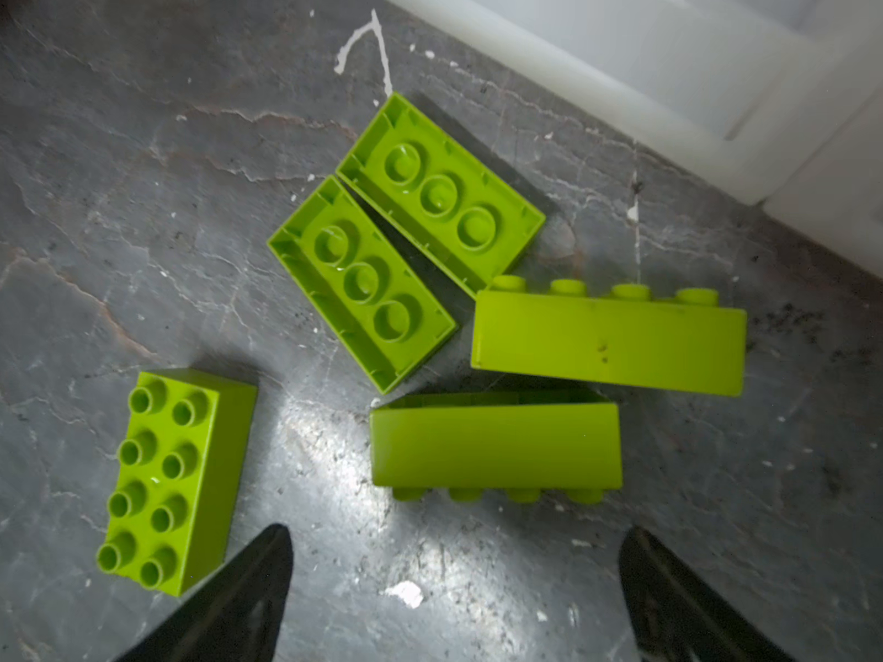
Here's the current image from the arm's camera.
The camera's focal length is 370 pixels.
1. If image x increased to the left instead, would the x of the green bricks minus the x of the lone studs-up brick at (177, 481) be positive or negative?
negative
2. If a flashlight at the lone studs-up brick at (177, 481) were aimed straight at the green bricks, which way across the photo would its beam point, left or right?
right
